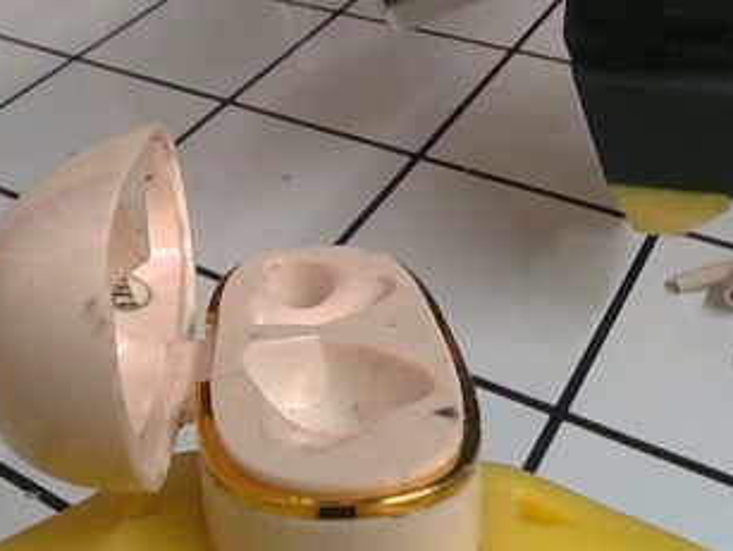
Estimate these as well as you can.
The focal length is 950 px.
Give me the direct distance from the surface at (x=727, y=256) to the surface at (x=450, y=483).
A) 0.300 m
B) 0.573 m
A
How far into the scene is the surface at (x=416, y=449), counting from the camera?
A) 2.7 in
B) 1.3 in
A
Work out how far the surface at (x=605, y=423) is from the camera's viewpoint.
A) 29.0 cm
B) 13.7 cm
A
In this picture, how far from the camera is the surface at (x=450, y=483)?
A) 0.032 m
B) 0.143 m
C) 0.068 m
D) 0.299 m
C
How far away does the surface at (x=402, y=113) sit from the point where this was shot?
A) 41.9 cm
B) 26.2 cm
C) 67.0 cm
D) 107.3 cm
A
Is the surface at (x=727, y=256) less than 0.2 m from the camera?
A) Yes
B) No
B
